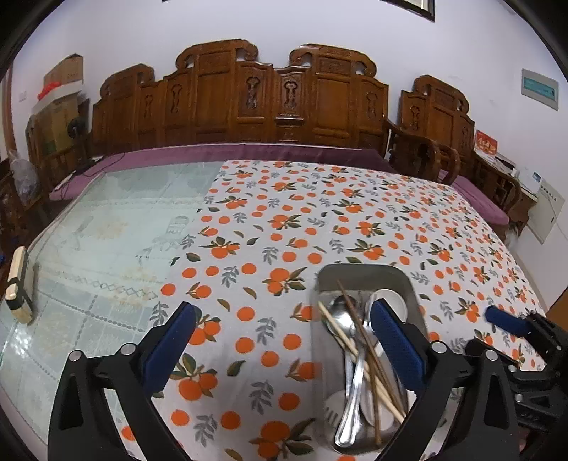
Straight-line distance, point [214, 329] to point [144, 91]? Use centimeters.
Around 155.7cm
Is point [258, 360] in excess of 10cm from the lens?
Yes
What distance separates point [262, 304] from the camera? Use centimeters.
Around 26.8cm
Of point [338, 318] and point [151, 139], which sits deeper in the scene?
Point [151, 139]
Estimate the camera's range to point [214, 329]. Use centimeters.
Around 23.5cm
Say which is more distant from the camera: point [144, 91] or point [208, 189].
Point [144, 91]
Length of the straight line joining point [151, 139] and point [208, 189]? Use centimeters.
Around 107.9cm
